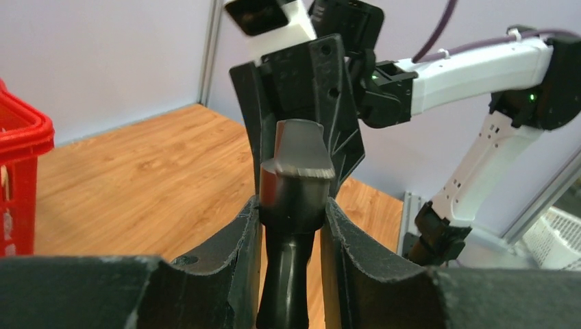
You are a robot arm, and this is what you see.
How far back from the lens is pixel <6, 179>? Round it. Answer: ~10 in
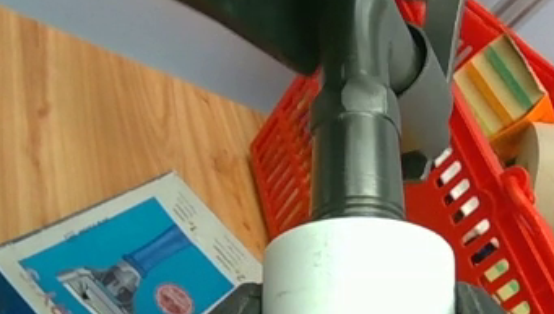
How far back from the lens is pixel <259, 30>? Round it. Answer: ~7 in
